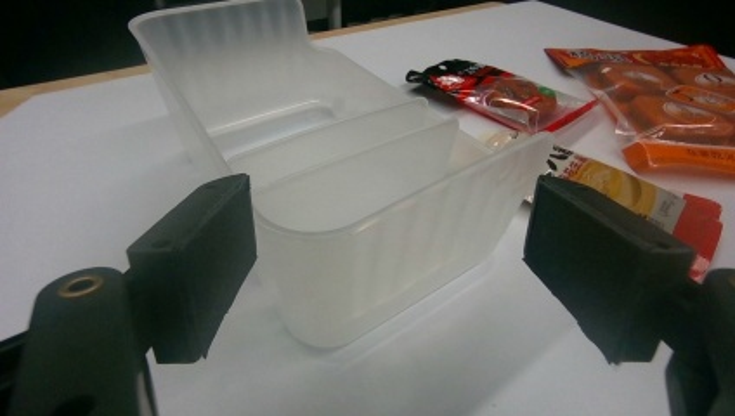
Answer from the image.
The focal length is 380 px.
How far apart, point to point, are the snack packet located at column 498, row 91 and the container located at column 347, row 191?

Approx. 212 millimetres.

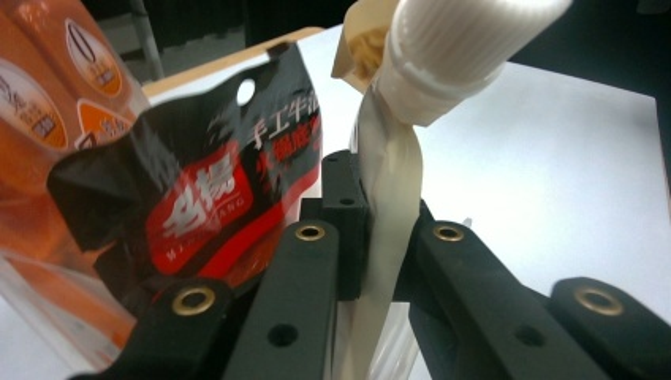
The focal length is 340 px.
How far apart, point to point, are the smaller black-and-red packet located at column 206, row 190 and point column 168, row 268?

Approx. 26 millimetres.

